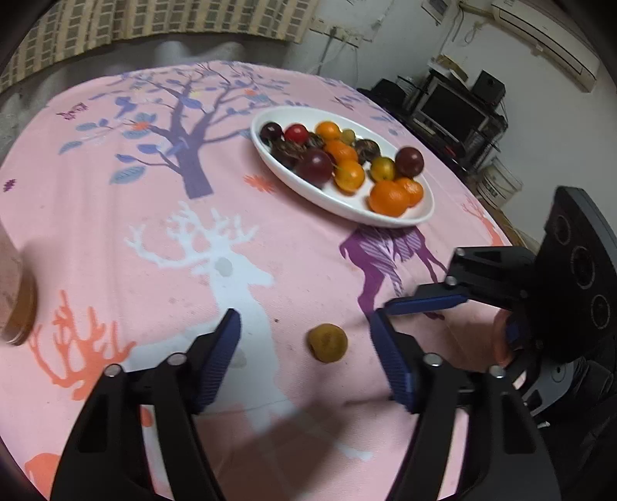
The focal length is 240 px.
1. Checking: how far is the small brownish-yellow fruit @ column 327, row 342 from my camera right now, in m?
0.14 m
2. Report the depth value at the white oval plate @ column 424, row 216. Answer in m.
0.24 m
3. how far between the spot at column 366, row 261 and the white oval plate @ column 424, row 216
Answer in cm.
9 cm
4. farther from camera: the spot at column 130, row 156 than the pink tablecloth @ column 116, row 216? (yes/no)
yes
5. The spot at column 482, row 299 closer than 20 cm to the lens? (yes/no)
yes
